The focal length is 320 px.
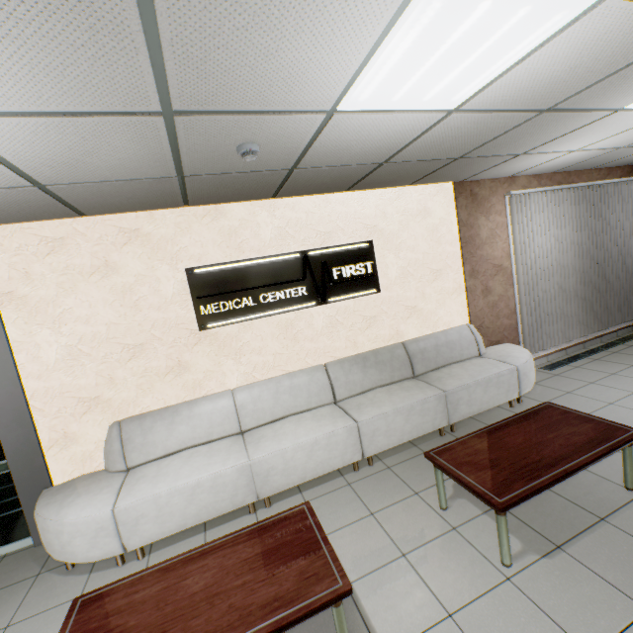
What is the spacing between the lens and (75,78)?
4.55 feet

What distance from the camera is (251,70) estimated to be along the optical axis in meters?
1.54

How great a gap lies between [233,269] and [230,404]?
63.0 inches

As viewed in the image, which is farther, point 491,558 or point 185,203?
point 185,203

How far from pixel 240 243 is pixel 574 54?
10.6 feet

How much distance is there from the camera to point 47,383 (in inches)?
130

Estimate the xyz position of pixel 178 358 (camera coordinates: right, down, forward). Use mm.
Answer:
(-1619, 493, 3715)

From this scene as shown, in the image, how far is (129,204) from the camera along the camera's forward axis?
3154 mm

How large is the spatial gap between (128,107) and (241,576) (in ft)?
9.04

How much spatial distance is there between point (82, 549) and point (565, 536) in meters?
3.95

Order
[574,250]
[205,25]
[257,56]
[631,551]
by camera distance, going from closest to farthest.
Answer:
[205,25]
[257,56]
[631,551]
[574,250]

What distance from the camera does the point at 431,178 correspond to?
4355 mm

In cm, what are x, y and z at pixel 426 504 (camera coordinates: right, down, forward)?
(103, 175, 295)

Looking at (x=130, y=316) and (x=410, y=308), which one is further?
(x=410, y=308)

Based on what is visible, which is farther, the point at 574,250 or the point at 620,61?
the point at 574,250

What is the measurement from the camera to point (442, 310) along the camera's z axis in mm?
4938

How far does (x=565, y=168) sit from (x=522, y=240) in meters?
1.50

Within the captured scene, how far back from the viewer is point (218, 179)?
292 centimetres

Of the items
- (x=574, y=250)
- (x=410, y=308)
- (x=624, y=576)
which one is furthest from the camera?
(x=574, y=250)

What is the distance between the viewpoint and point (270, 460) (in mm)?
3209

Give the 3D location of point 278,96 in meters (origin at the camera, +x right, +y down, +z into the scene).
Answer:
(-0.22, -1.25, 1.79)

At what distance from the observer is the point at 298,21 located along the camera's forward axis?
1.29 m

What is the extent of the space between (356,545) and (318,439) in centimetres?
99
